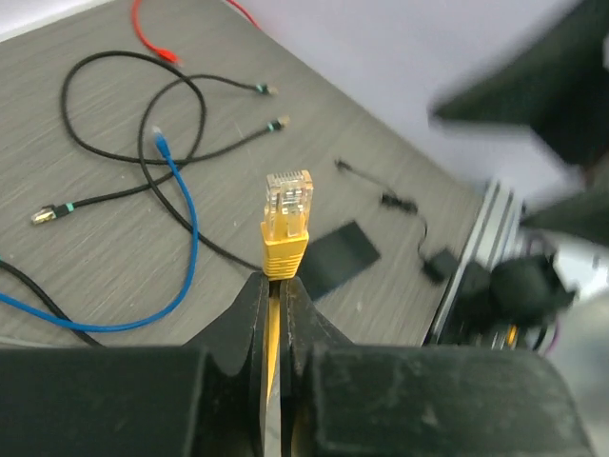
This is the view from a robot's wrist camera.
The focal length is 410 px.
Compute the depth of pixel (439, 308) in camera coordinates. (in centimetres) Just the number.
59.5
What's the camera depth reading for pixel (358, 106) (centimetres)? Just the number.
76.4
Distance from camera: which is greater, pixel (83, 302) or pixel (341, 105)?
pixel (341, 105)
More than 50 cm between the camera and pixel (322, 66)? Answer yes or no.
yes
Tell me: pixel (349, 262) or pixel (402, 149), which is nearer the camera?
pixel (349, 262)
